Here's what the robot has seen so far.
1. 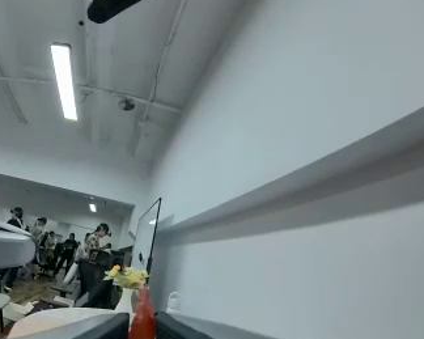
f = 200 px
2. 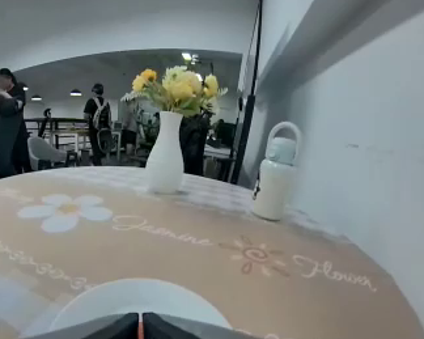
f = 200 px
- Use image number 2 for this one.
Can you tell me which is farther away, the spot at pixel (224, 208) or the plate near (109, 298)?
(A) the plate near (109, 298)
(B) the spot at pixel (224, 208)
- B
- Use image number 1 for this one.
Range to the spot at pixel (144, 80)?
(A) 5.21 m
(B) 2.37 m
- B
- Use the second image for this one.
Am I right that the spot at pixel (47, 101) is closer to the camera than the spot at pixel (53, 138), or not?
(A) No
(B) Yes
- A
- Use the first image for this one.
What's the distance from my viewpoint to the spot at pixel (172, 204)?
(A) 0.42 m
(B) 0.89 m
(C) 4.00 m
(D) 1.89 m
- D
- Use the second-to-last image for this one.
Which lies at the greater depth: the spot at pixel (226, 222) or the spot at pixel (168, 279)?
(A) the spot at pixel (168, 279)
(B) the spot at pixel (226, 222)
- A
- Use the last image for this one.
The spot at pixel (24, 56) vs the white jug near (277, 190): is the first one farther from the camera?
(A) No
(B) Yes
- B
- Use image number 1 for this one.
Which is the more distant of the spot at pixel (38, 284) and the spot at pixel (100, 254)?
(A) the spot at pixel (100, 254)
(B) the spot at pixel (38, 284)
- B
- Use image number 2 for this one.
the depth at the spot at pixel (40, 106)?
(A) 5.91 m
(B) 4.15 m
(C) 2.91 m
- B
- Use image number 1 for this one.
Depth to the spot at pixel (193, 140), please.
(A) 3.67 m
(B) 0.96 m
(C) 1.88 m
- C
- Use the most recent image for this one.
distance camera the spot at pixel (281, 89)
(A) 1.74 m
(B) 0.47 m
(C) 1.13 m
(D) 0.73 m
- A
